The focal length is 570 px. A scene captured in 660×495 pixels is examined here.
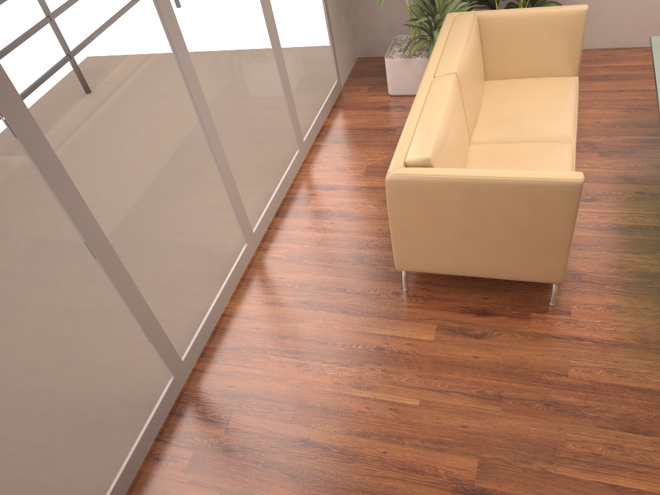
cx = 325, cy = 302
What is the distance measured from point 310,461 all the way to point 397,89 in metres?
3.27

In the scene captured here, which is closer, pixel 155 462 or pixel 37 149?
pixel 37 149

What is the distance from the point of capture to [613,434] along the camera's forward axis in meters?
2.46

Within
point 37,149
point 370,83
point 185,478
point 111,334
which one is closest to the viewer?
point 37,149

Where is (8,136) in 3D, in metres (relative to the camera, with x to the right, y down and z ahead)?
(-1.06, -0.55, 1.89)

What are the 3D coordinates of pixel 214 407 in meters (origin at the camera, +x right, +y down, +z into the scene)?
(-0.57, 0.54, 2.93)

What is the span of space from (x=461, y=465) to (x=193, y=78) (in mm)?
2242

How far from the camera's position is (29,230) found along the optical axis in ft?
6.59

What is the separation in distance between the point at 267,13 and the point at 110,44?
151cm

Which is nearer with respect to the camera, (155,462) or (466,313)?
(155,462)

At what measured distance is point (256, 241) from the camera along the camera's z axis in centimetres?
368

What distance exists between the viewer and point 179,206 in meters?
2.85

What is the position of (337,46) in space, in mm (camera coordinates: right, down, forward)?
(98, -2141, 4745)

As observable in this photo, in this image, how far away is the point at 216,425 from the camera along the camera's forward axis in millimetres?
2858

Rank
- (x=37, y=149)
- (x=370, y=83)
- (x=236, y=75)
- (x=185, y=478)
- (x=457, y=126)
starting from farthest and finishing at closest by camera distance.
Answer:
(x=370, y=83)
(x=236, y=75)
(x=457, y=126)
(x=185, y=478)
(x=37, y=149)

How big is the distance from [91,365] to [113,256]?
465 millimetres

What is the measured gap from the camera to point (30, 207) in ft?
6.58

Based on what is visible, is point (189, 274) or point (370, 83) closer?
point (189, 274)

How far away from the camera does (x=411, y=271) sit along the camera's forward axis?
10.1ft

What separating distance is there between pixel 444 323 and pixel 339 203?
1.27 m

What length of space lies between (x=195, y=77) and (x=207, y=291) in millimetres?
1119

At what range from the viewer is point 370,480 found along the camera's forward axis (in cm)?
252

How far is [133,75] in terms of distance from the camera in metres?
2.44
